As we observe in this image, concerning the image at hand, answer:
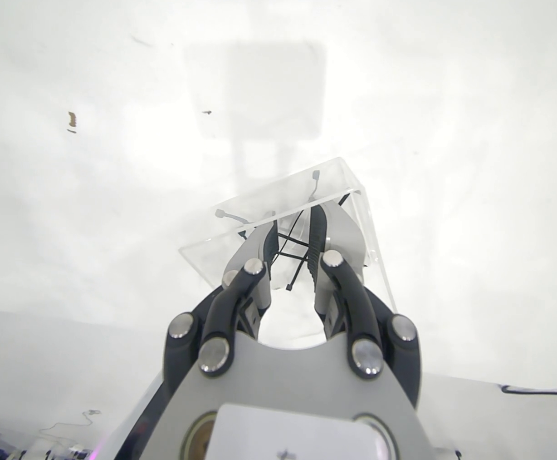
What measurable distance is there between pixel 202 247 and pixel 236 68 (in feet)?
0.403

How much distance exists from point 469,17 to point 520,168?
0.086 meters

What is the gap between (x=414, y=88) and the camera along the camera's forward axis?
8.9 cm

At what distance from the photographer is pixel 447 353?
215 mm

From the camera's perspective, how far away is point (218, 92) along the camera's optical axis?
102 mm

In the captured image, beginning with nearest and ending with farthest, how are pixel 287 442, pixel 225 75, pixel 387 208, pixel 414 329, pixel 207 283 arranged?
pixel 287 442 < pixel 414 329 < pixel 225 75 < pixel 387 208 < pixel 207 283

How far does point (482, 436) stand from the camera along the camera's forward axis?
6.819ft

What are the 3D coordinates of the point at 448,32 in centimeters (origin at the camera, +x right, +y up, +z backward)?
(7.5, 8.7, -7.6)

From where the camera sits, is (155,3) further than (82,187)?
No

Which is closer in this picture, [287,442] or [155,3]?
[287,442]

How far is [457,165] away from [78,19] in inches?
8.16

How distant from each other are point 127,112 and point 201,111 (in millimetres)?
42

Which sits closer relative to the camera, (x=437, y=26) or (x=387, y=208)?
(x=437, y=26)

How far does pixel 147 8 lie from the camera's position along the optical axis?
0.087 meters

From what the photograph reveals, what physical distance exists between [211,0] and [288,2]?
0.034 m

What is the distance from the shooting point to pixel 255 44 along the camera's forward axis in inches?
3.48

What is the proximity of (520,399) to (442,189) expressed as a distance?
2.736m

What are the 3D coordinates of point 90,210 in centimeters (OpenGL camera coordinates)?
(-13.4, 1.6, -15.6)

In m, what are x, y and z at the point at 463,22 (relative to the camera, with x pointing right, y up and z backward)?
(0.080, 0.090, -0.073)

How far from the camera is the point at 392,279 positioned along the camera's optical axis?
164 millimetres

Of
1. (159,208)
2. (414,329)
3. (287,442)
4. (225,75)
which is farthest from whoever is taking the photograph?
(159,208)

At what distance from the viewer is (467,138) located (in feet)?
0.323

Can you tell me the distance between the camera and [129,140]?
0.123 meters
